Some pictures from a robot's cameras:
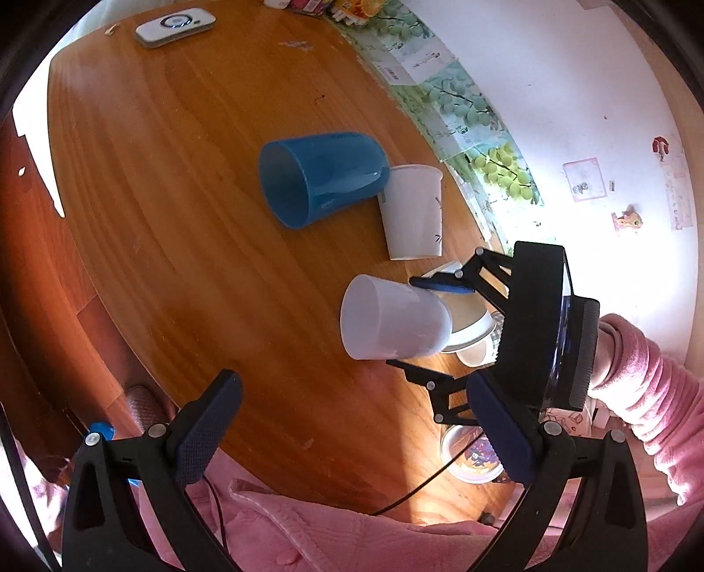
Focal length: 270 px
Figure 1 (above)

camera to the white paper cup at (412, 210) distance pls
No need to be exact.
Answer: 24 centimetres
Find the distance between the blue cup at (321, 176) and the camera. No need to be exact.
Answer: 18 centimetres
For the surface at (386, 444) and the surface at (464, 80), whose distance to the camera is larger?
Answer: The surface at (464, 80)
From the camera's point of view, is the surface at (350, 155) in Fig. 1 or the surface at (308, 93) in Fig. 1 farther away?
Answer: The surface at (308, 93) in Fig. 1
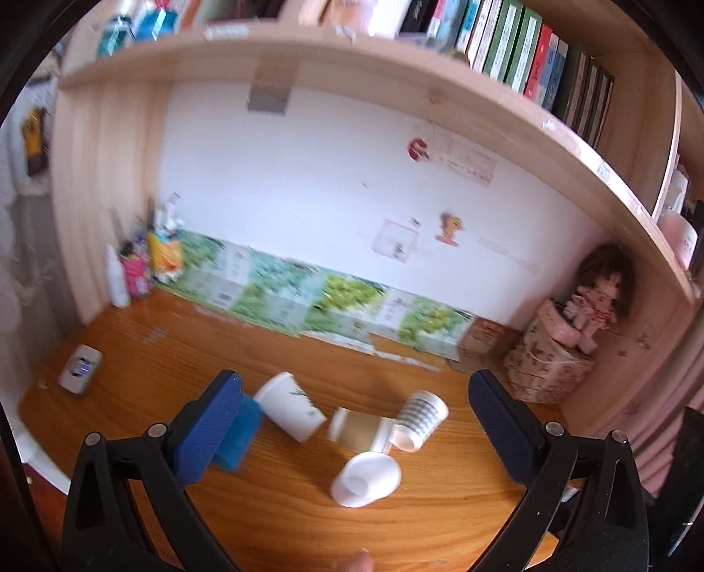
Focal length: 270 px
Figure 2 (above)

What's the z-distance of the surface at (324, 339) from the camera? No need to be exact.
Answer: 53 centimetres
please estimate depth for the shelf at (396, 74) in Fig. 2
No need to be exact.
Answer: 17 centimetres
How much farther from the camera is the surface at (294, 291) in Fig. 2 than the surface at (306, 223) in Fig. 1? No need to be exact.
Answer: 40 centimetres
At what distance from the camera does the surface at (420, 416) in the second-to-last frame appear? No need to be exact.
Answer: 28 centimetres
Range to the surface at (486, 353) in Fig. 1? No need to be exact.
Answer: 28 centimetres
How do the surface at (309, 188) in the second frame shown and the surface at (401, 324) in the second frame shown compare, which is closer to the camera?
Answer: The surface at (309, 188) in the second frame shown
